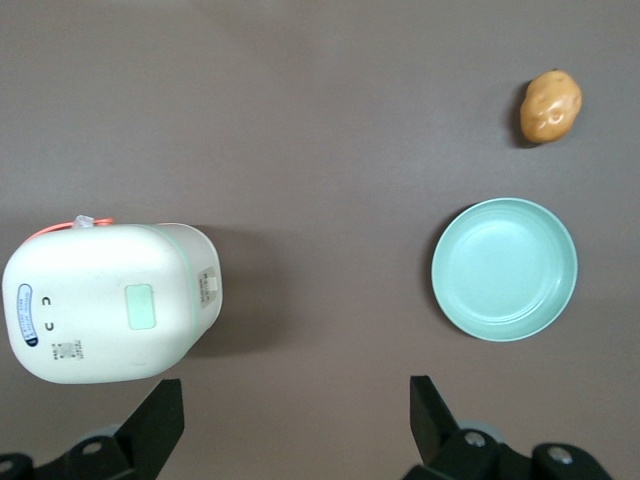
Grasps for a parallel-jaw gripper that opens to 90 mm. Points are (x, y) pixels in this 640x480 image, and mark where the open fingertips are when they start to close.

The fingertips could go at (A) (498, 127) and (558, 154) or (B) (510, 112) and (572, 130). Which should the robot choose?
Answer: B

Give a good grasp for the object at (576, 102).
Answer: [[517, 89], [578, 118]]

